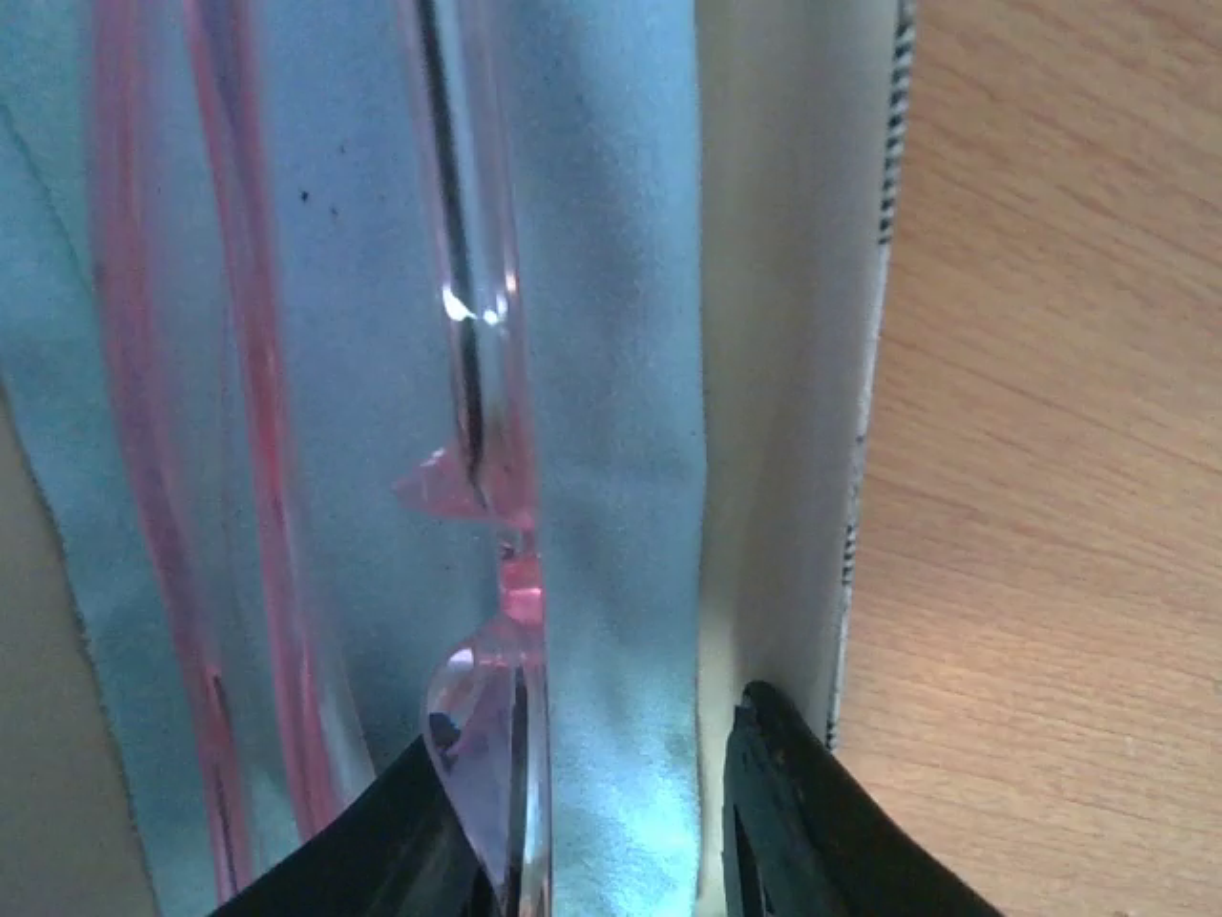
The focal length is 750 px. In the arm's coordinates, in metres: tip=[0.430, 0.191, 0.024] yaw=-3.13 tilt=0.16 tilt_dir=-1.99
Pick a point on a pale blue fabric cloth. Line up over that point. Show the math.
Pale blue fabric cloth: at (600, 100)
Spot straight below the gripper: (617, 668)
Offset right in the image ≈ -0.001 m
Offset up in the image ≈ 0.072 m
Image right, in the arm's axes = (cos(yaw), sin(yaw)) = (cos(-3.13), sin(-3.13)) = (-1.000, -0.012)
Image up, in the arm's axes = (-sin(yaw), cos(yaw)) = (0.012, -1.000)
Move = offset right × image right + offset up × image up = -0.001 × (-1.000, -0.012) + 0.072 × (0.012, -1.000) = (0.002, -0.072) m
New position = tip + move = (0.430, 0.191) + (0.002, -0.072) = (0.432, 0.119) m
Length of the move = √(0.002² + (-0.072)²) = 0.072 m
Lined up to begin with (within 0.02 m)? 0.072 ≥ 0.02, so no
